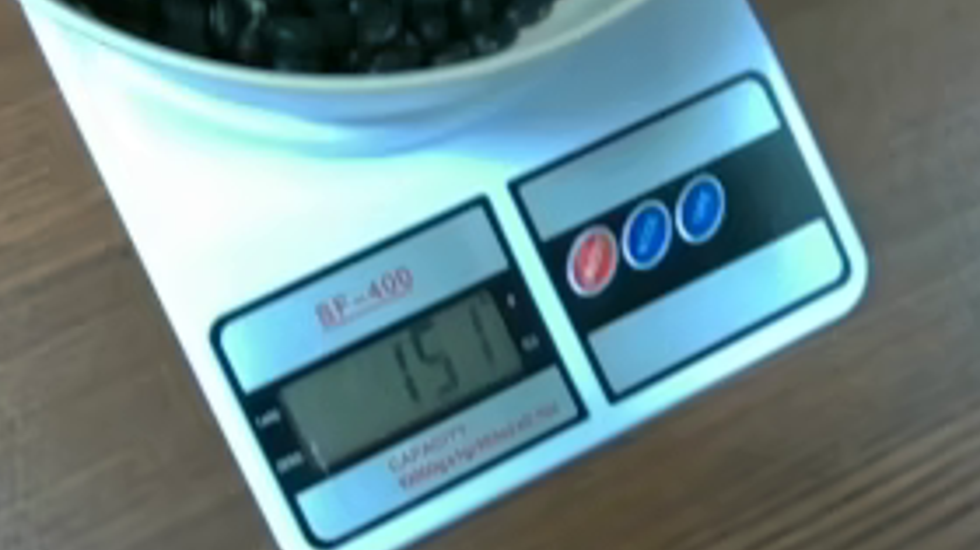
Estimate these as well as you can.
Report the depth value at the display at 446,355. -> 25.5 centimetres
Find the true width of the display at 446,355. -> 2.0 centimetres
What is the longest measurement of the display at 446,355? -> 5.1 centimetres
